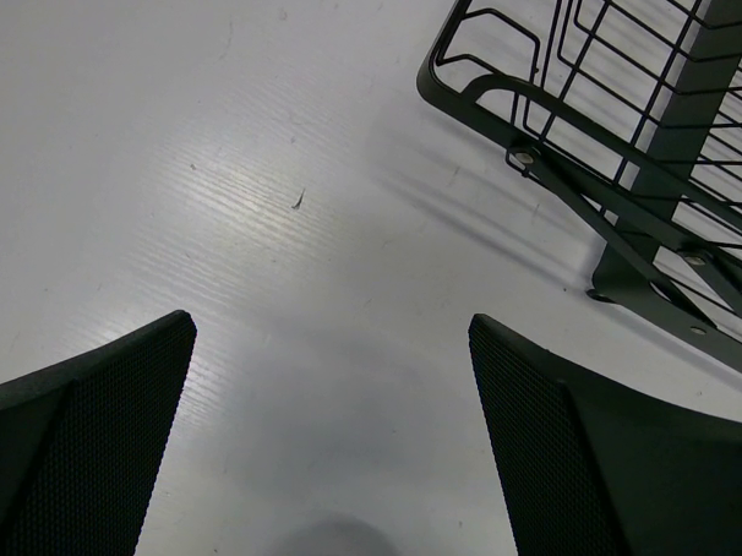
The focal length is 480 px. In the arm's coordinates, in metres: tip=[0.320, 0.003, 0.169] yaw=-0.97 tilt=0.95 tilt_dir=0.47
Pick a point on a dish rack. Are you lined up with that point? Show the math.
Dish rack: at (601, 72)
Where the gripper would land if lowered vertically: (294, 305)
Error right in the image ~ 0.217 m
Error up in the image ~ 0.169 m
Image right, in the arm's axes = (cos(yaw), sin(yaw)) = (cos(-0.97), sin(-0.97)) = (0.565, -0.825)
Image up, in the arm's axes = (-sin(yaw), cos(yaw)) = (0.825, 0.565)
Move = error right * image right + error up * image up = 0.217 * (0.565, -0.825) + 0.169 * (0.825, 0.565) = (0.262, -0.084) m
Goal = tip + move = (0.320, 0.003) + (0.262, -0.084) = (0.582, -0.081) m
Distance to move = sqrt(0.262**2 + (-0.084)**2) = 0.275 m
Lined up (within 0.02 m)? 0.275 >= 0.02, so no
